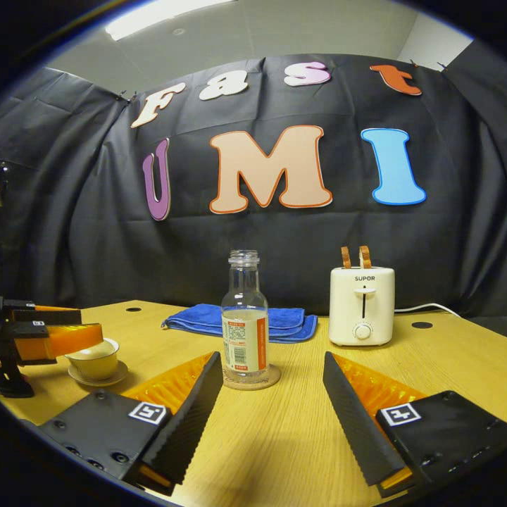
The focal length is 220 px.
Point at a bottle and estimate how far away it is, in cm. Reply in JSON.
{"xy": [246, 326], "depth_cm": 25.2}
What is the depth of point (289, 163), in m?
0.610
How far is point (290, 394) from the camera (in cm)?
23.6
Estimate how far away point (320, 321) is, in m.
0.578
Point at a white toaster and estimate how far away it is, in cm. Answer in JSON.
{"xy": [361, 286], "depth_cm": 36.8}
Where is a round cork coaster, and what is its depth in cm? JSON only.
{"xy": [274, 374], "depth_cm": 28.6}
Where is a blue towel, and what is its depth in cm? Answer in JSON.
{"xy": [293, 328], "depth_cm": 46.3}
